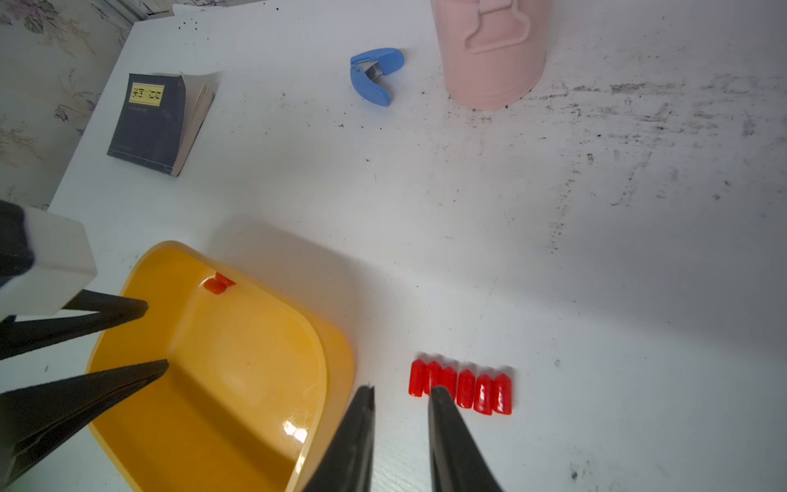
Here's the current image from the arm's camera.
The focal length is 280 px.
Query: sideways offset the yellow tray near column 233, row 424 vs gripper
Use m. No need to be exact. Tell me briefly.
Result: Something like 0.15 m left.
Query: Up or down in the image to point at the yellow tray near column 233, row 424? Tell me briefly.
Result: That's a move down.
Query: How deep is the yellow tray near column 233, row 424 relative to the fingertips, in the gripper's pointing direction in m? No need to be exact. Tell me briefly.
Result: Roughly 0.10 m ahead of the tips.
